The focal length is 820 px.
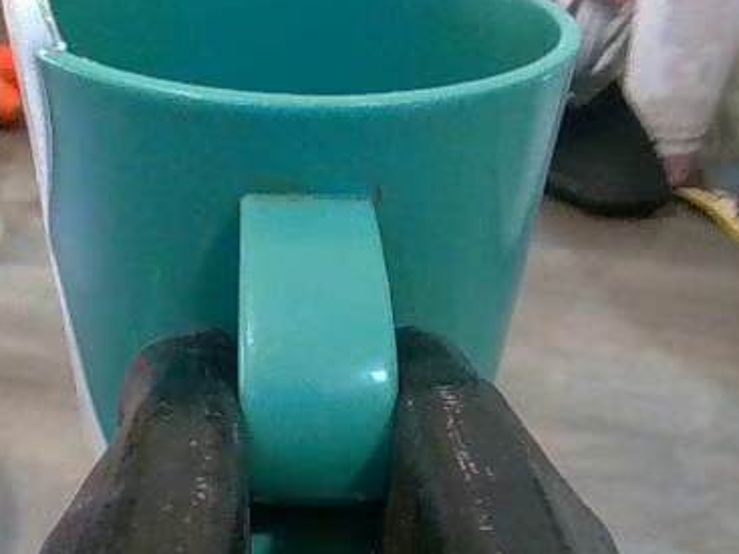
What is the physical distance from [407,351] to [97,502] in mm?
34

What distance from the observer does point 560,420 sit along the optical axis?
10.97 inches

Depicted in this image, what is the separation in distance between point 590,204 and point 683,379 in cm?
16.0

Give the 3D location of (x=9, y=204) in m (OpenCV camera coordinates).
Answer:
(-0.188, -0.038, 0.416)

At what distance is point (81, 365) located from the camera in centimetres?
13.2

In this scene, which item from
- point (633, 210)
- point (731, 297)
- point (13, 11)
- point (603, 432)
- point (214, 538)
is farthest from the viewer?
point (633, 210)

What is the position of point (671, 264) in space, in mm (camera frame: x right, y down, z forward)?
(141, -5, 404)

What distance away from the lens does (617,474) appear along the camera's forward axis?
0.833 feet

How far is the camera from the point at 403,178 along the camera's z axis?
9.6cm

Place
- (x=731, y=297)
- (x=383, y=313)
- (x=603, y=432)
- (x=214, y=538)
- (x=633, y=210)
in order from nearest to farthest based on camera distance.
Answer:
(x=214, y=538) < (x=383, y=313) < (x=603, y=432) < (x=731, y=297) < (x=633, y=210)

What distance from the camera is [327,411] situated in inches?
2.87

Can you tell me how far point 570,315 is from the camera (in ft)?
1.145

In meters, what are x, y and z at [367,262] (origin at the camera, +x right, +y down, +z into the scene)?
(0.000, -0.001, 0.084)

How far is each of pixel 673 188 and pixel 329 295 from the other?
1.425 feet

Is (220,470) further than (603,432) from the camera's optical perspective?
No

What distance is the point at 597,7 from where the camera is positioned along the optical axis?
48.3 cm

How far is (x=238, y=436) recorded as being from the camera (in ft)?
0.230

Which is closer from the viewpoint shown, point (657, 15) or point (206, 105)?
point (206, 105)

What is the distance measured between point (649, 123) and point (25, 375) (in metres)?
0.357

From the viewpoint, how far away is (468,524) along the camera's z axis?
6.2 cm

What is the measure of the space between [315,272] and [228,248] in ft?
0.062

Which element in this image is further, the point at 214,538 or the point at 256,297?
the point at 256,297

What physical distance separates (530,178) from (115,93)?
5.9 cm
